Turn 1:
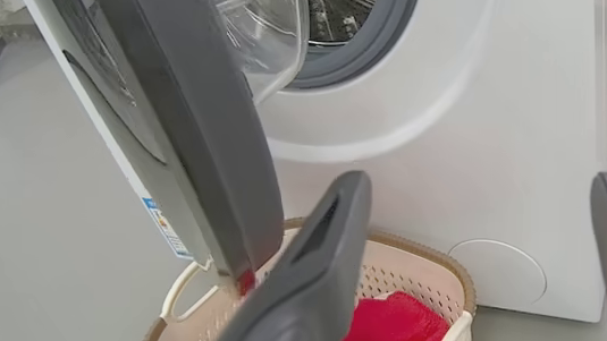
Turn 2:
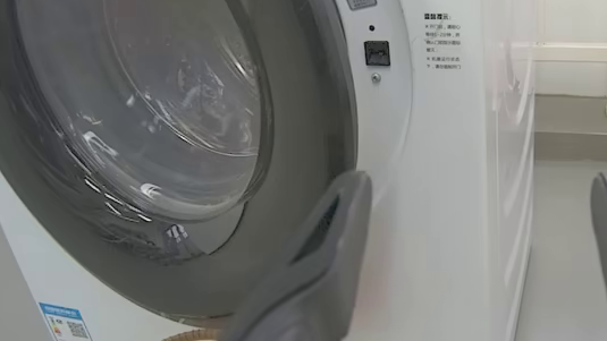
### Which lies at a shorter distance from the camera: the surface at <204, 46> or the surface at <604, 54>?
surface at <204, 46>

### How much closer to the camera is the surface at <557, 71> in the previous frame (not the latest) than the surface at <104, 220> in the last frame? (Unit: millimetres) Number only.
264

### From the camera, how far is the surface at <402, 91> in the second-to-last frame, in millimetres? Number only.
495

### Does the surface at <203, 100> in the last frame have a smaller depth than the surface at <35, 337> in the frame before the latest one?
Yep

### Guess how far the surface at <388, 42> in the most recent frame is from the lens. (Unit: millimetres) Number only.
463

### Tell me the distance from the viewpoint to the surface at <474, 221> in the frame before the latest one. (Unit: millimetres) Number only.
519

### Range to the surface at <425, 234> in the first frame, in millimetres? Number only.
562

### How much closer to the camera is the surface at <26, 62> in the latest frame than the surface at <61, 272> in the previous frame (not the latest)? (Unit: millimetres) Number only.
323

